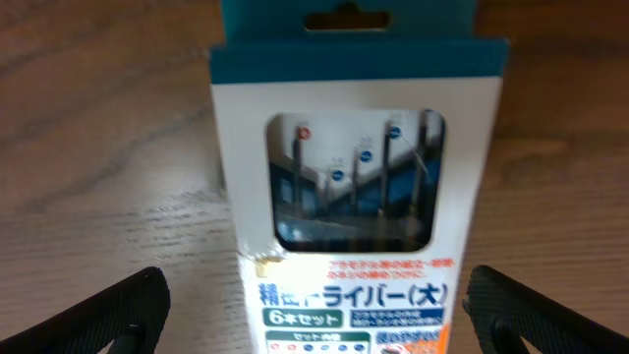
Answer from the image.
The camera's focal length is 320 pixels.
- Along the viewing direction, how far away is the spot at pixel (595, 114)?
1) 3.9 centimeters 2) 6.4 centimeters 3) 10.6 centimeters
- 3)
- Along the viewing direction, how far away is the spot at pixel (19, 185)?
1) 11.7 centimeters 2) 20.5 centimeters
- 1)
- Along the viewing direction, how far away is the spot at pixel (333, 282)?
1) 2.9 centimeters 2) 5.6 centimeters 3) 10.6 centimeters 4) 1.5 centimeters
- 3)
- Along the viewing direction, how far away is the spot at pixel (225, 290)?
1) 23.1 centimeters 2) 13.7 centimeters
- 2)
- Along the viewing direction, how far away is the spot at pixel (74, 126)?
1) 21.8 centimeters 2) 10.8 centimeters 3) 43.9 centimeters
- 2)
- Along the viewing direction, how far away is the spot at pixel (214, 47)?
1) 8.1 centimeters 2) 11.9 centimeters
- 1)
